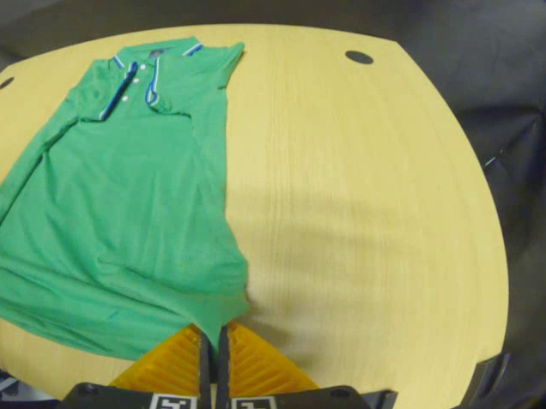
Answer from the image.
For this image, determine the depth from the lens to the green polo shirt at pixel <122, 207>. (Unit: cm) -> Around 25.6 centimeters.
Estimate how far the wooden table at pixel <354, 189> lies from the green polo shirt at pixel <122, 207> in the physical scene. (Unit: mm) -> Around 249 millimeters.
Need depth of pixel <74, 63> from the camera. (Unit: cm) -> Around 41.4 centimeters.
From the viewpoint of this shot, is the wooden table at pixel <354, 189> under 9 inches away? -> No.
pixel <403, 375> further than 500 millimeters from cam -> No.
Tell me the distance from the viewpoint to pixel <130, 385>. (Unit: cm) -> Around 6.9 centimeters.
